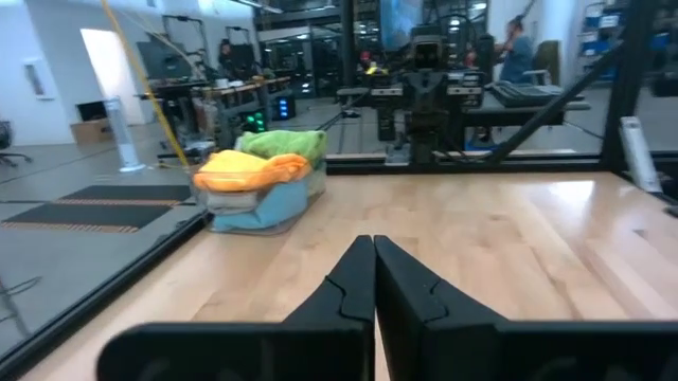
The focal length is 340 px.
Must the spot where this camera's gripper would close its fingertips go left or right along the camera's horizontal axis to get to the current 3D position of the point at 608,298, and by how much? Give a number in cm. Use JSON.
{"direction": "right", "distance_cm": 25.6}

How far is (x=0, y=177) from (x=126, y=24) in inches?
100.35

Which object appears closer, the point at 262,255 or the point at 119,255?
the point at 262,255

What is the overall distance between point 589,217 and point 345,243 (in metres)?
0.36

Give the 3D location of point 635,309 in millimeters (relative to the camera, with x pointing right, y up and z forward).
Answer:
(280, -110, 323)

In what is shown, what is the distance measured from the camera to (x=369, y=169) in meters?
0.77

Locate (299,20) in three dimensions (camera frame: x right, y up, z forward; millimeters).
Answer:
(-624, 2558, 5028)

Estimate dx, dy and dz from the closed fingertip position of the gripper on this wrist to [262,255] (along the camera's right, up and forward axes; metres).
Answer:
(-0.121, -0.067, 0.369)

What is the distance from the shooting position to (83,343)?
343 mm

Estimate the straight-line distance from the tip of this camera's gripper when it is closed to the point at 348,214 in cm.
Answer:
47.1

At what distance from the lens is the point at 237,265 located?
1.507ft

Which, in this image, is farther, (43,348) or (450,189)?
(450,189)

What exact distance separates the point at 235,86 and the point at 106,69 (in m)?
2.07

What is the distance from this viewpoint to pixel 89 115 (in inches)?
213.24

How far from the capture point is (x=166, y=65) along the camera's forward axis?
4.07 meters

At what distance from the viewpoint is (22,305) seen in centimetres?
190.0

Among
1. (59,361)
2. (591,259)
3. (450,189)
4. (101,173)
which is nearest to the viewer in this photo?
(59,361)

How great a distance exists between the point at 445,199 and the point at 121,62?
19.367ft

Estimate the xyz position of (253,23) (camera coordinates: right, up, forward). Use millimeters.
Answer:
(-1293, 2507, 5015)

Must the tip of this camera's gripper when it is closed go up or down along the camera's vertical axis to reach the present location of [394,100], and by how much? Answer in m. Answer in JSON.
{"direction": "up", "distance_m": 0.177}

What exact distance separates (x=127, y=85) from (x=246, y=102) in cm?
186.1

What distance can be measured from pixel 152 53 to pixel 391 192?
435.5cm

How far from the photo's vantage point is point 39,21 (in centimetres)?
481.9

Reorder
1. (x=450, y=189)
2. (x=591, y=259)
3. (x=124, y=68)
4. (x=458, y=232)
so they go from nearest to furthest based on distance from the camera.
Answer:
(x=591, y=259), (x=458, y=232), (x=450, y=189), (x=124, y=68)

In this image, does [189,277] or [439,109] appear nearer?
[189,277]

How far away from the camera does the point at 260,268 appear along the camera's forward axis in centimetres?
44.6

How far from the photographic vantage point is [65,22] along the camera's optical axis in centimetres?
497.2
